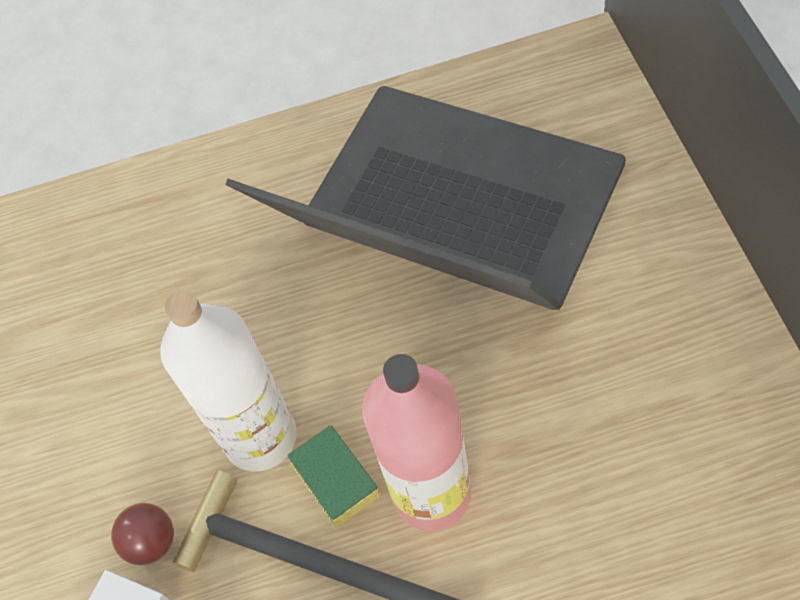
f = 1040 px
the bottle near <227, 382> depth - 100 cm
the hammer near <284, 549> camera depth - 112 cm
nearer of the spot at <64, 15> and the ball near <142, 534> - the ball near <142, 534>
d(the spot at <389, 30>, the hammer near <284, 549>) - 171 cm
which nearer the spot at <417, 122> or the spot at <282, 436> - the spot at <282, 436>
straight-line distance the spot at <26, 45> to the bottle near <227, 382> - 199 cm
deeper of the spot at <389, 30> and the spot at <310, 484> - the spot at <389, 30>
